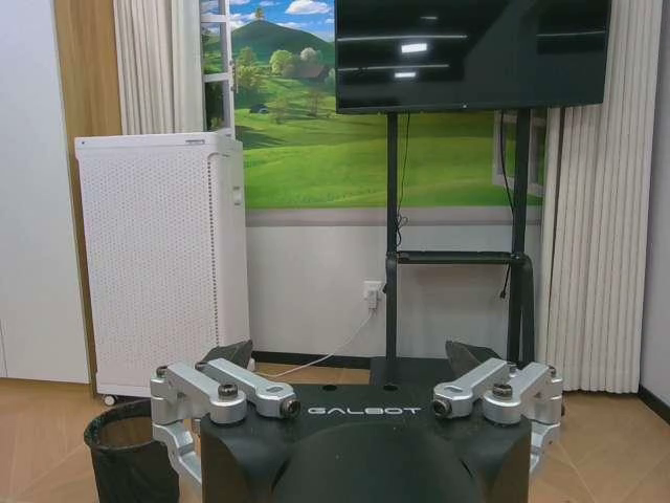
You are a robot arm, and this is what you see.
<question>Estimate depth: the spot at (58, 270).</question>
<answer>1.63 m</answer>
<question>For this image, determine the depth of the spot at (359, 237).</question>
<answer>1.91 m</answer>
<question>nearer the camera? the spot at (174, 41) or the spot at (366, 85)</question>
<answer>the spot at (366, 85)</answer>
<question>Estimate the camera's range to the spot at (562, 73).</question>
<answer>1.45 m</answer>
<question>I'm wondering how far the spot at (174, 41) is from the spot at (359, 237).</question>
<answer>1.19 m</answer>
